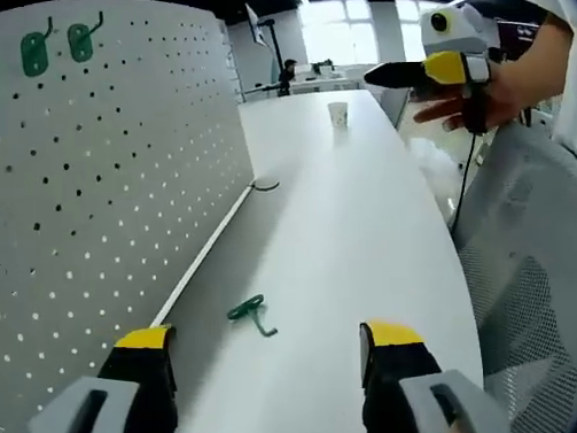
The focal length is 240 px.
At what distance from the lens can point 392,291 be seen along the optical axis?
0.241 metres

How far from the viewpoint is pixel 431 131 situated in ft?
10.074

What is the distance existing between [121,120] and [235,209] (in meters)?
0.273

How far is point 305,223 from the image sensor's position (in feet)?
1.212

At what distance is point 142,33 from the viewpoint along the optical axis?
18.3cm

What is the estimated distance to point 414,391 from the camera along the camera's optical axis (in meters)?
0.052

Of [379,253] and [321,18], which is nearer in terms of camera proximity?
[379,253]

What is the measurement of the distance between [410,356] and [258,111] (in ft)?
4.732

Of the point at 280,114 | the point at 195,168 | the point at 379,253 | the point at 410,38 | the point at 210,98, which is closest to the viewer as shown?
the point at 379,253

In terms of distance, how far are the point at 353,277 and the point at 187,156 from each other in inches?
10.23

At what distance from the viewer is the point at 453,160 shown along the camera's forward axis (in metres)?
2.203

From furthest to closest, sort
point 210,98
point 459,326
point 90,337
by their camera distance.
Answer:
point 210,98
point 459,326
point 90,337

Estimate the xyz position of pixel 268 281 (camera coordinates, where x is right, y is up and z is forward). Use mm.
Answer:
(-23, -79, 284)

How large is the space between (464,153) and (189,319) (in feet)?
10.558

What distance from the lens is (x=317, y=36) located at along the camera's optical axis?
14.478 feet

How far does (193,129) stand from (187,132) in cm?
1.5

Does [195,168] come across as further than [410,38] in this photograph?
No

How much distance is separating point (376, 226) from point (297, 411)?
0.261m

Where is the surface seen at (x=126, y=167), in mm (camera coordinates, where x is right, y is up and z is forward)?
(-161, 50, 200)

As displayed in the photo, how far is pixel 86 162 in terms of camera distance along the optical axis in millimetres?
153

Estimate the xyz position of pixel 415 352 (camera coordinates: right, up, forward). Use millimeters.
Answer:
(52, -54, 77)

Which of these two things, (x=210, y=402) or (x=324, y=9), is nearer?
(x=210, y=402)

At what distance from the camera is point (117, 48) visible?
157 mm
